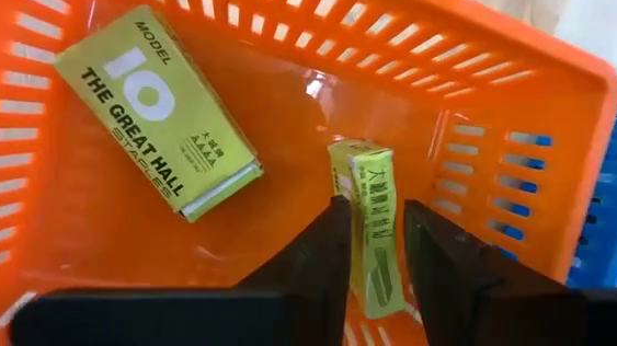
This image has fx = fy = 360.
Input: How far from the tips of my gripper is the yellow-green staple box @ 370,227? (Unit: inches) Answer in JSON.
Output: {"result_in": 0.4}
